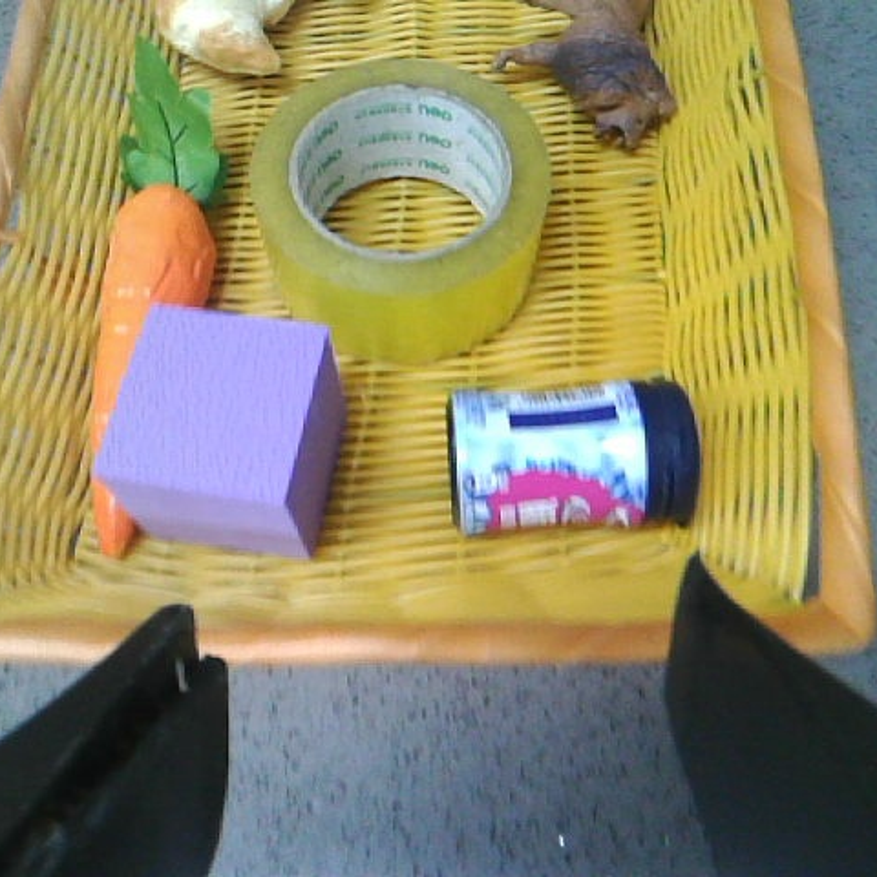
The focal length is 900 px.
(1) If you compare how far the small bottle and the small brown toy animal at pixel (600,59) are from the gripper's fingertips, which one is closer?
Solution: The small bottle
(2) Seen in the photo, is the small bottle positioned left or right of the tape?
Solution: Right
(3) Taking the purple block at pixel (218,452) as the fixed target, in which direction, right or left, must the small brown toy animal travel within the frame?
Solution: Left
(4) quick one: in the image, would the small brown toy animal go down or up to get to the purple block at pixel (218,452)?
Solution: Down
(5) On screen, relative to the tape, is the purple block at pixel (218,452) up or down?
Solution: Down
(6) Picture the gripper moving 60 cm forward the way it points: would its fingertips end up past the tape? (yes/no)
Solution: Yes
